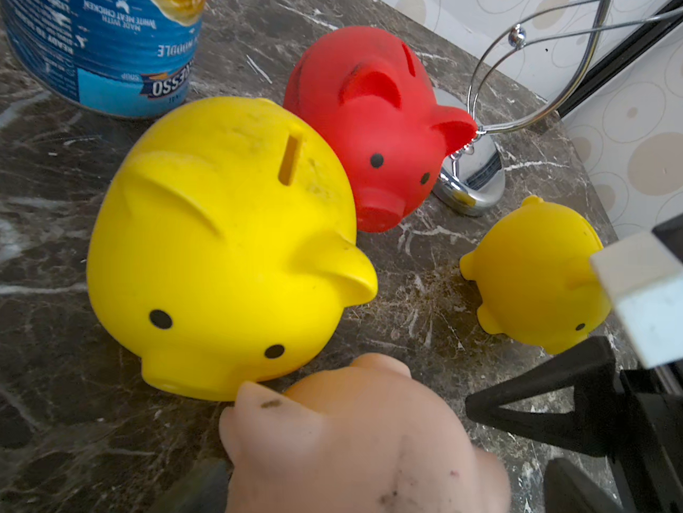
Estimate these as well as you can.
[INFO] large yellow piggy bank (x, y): column 220, row 247
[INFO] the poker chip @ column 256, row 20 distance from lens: poker chip not visible
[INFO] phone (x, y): phone not visible
